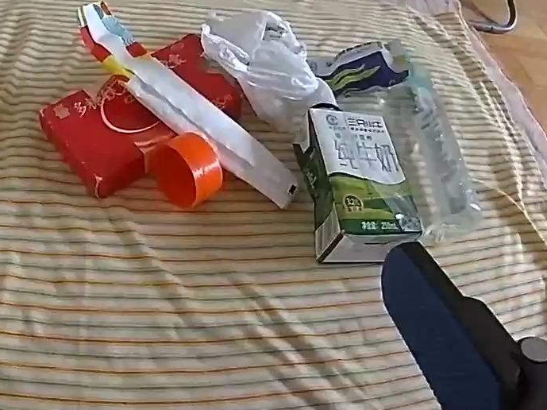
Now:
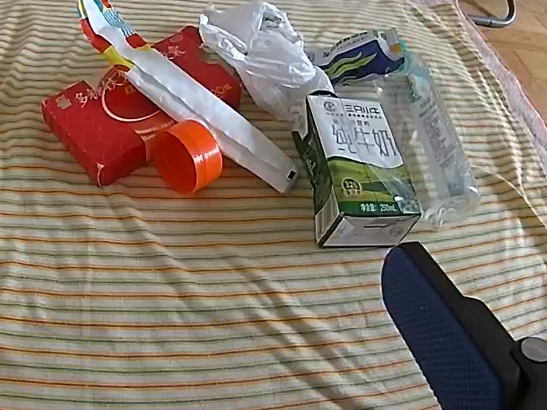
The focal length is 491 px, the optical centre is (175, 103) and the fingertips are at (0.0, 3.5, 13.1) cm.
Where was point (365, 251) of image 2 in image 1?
[365, 267]
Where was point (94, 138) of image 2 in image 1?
[92, 149]
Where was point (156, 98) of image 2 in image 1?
[155, 109]
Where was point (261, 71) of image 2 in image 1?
[263, 83]
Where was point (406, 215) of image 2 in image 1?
[407, 233]
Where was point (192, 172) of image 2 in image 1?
[191, 186]
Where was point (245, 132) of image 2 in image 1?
[246, 144]
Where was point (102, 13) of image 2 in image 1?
[102, 21]
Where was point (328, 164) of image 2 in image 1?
[329, 179]
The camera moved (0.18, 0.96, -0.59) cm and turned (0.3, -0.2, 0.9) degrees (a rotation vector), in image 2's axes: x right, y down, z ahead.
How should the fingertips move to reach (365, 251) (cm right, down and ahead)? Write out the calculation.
In image 1: (365, 267)
Lens distortion: too large to triangulate
Estimated depth ≈ 30.6 cm
Right of the camera ≈ 13.0 cm
Down from the camera ≈ 10.1 cm
From the fingertips = (right, down, depth) - fingertips = (13.0, 10.1, 30.6) - (0.0, 3.5, 13.1) = (13.0, 6.6, 17.5) cm
If I closed now, would that point be between the fingertips? no
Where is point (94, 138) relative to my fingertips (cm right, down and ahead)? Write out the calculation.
In image 1: (92, 149)
Lens distortion: small
With the camera's turn undone = (92, 149) rotated by (-0.3, 0.2, -0.9) degrees = (94, 153)
Parallax in y = 153 - 138 = 15 px
Pixels from centre = 153 - 103 = 50 px
Depth = (focal length · move down - pixels from centre · move ahead) / parallax = (491 · 0.96 - 50 · (-0.59)) / 15 = (471.36 - (-29.5)) / 15 = 500.86 / 15 = 33.4 cm
Right of the camera = (x - centre x) · depth / focal length = (94 - 175) · 33.4 / 491 = -5.5 cm
Down from the camera = (y - centre y) · depth / focal length = (138 - 103) · 33.4 / 491 = 2.4 cm
From the fingertips = (right, down, depth) - fingertips = (-5.5, 2.4, 33.4) - (0.0, 3.5, 13.1) = (-5.5, -1.1, 20.3) cm
If I closed now, would that point be between the fingertips? no
